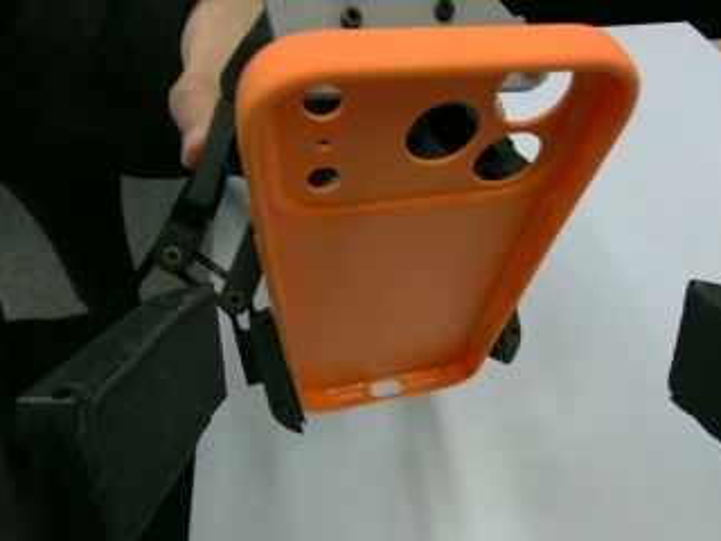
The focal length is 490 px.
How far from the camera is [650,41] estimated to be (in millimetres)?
494

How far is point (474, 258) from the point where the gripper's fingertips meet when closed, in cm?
3.1

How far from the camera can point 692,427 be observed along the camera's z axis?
0.786ft

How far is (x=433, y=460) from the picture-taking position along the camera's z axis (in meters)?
0.237

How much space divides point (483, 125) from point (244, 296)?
0.306 feet

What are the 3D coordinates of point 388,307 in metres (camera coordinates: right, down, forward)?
(0.009, 0.011, 0.152)

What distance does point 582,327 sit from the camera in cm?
27.9

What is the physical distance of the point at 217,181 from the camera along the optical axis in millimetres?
150

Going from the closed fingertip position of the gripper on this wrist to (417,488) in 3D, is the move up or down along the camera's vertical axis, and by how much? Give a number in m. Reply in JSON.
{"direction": "down", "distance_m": 0.096}

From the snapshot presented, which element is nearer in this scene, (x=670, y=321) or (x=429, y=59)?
(x=429, y=59)

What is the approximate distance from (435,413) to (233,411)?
0.341 ft

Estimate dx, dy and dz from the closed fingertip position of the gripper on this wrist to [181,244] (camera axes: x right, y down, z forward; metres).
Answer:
(-0.073, -0.014, 0.043)

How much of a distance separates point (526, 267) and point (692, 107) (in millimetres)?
406

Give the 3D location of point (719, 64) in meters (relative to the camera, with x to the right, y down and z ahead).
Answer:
(0.364, -0.210, 0.463)

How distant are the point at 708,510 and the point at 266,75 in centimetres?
26.7

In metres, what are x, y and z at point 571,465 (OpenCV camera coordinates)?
(0.104, 0.096, 0.232)

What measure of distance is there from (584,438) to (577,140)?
0.622ft

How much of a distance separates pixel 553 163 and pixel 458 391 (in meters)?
0.174

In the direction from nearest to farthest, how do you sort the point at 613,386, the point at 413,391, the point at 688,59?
the point at 413,391
the point at 613,386
the point at 688,59

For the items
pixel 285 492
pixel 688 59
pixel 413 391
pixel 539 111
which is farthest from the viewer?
pixel 688 59

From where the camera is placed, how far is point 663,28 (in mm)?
512

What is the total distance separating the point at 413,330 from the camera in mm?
168

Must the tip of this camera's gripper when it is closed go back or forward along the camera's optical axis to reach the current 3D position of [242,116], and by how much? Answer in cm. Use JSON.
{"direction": "back", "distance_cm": 3.1}

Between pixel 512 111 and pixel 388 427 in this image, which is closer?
pixel 388 427

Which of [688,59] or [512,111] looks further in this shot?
[688,59]

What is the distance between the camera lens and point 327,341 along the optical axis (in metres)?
0.162

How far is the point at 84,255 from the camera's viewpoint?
1.610ft
